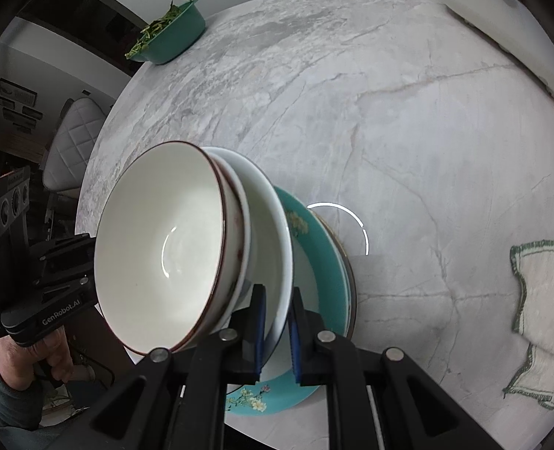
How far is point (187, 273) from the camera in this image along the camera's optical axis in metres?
0.145

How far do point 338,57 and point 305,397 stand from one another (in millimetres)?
353

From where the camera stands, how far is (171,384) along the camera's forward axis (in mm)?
58

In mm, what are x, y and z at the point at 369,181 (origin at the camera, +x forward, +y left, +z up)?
(184, -81, 39)

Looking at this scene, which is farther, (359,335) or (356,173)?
(356,173)

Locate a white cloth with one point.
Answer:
(539, 319)

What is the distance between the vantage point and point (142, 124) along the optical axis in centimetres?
37.3

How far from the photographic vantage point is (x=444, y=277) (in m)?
0.143

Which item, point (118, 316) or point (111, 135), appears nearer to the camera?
point (118, 316)

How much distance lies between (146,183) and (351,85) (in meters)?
0.225

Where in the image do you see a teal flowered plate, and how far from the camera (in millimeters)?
[310,238], 156 millimeters

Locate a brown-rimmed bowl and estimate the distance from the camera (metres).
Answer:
[159, 245], 0.151 metres

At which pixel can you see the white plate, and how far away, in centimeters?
(270,238), 11.2 centimeters

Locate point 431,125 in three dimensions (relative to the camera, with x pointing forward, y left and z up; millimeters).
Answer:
(166, -150, 99)

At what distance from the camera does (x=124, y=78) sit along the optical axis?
146.0cm

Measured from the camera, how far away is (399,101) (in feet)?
0.599

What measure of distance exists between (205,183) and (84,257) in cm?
13.6

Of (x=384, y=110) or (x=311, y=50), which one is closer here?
(x=384, y=110)

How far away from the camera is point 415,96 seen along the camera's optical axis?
0.176 m

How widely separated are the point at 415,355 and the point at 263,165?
23.2cm

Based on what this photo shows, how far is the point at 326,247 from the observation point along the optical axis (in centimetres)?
14.6
